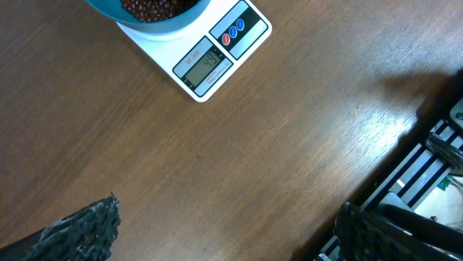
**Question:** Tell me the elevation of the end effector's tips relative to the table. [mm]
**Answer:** 248 mm

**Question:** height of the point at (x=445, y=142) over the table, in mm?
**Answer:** 25 mm

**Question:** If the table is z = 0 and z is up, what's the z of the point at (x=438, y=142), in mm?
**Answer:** 24 mm

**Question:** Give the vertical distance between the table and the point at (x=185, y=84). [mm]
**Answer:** 19 mm

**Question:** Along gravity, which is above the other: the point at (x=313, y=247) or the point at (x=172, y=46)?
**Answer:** the point at (x=172, y=46)

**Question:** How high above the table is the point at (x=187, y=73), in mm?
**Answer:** 20 mm

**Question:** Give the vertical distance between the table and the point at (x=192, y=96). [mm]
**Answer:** 16 mm

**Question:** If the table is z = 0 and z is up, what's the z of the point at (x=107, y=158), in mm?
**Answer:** 0 mm

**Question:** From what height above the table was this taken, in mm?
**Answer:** 344 mm

